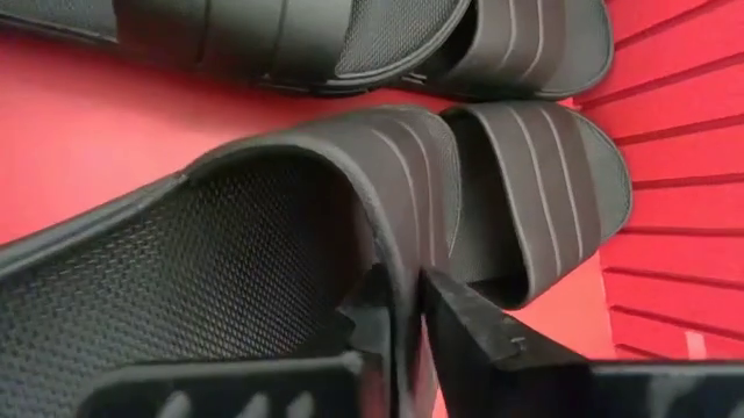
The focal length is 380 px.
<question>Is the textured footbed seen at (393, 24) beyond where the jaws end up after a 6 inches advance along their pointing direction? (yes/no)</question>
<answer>No</answer>
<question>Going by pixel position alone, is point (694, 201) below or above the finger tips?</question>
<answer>Point (694, 201) appears above the finger tips in the shot.</answer>
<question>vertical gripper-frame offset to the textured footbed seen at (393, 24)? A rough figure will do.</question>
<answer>It's 3 inches up.</answer>
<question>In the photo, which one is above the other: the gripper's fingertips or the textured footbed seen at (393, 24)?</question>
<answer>In the photo, the textured footbed seen at (393, 24) is above the gripper's fingertips.</answer>
